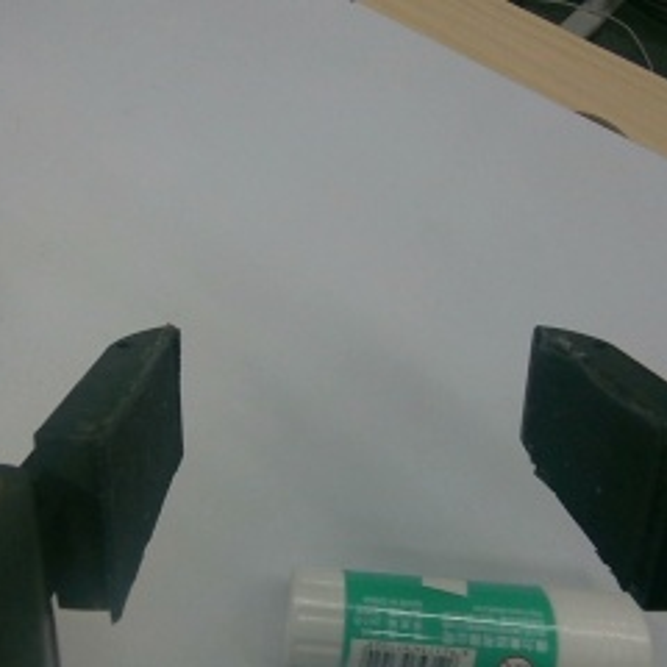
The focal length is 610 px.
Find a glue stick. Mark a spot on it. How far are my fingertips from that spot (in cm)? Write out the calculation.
Where the fingertips would meet: at (346, 367), depth ≈ 11.2 cm
Glue stick: at (368, 618), depth ≈ 15.6 cm
Forward = object depth - fingertip depth = 15.6 - 11.2 = 4.4 cm
Right of the fingertips ≈ 0.9 cm
Down from the fingertips ≈ 6.8 cm
Total distance = √(forward² + right² + down²) = √(4.4² + 0.9² + 6.8²) = 8.1 cm
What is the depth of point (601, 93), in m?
0.337
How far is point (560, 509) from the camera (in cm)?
19.9
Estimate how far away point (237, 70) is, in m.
0.296
